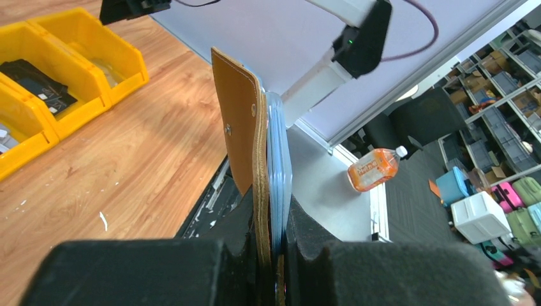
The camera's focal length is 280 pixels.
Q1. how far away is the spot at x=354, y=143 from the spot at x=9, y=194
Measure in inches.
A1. 102.5 in

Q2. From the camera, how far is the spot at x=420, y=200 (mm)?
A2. 3244 mm

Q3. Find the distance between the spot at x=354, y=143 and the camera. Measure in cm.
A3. 271.6 cm

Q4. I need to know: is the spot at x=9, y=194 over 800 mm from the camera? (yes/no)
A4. no

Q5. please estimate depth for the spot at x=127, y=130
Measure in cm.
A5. 55.5 cm

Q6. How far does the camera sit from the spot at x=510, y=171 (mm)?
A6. 3723 mm

